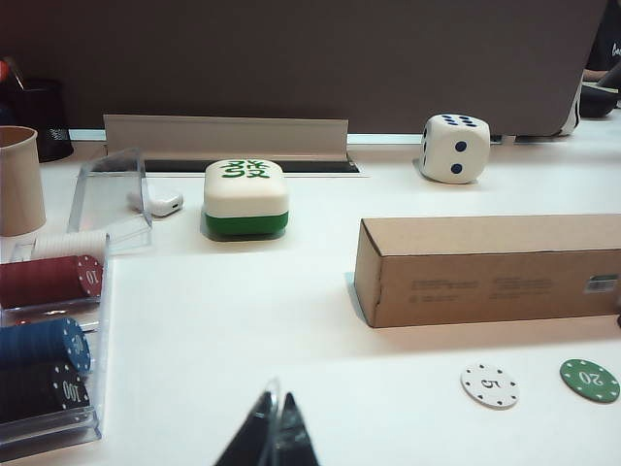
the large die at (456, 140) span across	9.0cm
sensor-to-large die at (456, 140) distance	60.6cm
